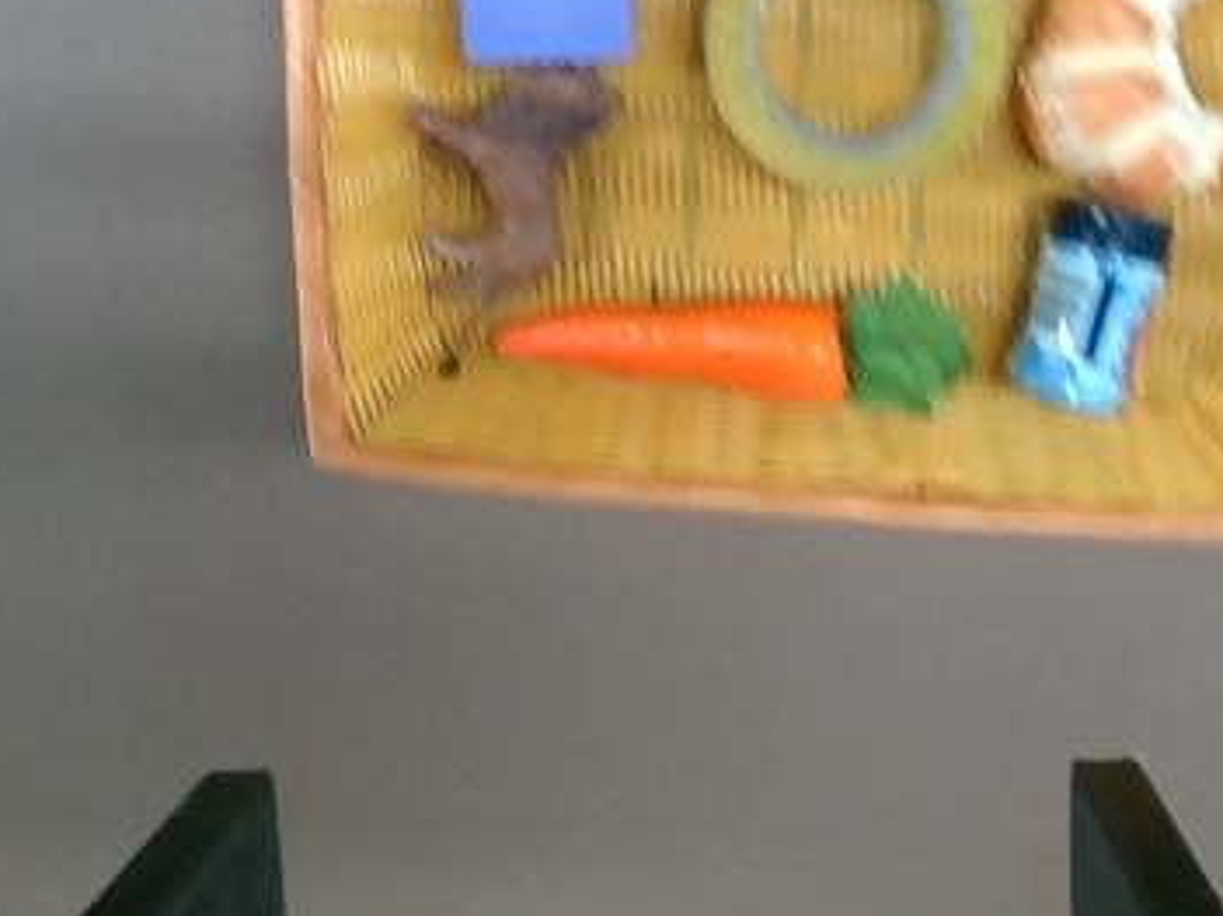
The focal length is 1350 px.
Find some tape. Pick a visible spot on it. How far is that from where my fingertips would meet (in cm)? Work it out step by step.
Where the fingertips would meet: at (679, 785), depth ≈ 16.4 cm
Tape: at (963, 95), depth ≈ 52.2 cm
Forward = object depth − fingertip depth = 52.2 − 16.4 = 35.8 cm
Right of the fingertips ≈ 8.6 cm
Down from the fingertips ≈ -13.7 cm
Distance = √(forward² + right² + down²) = √(35.8² + 8.6² + (-13.7)²) = 39.3 cm
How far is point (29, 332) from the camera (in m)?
0.555
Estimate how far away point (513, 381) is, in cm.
53.8
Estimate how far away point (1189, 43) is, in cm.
52.5
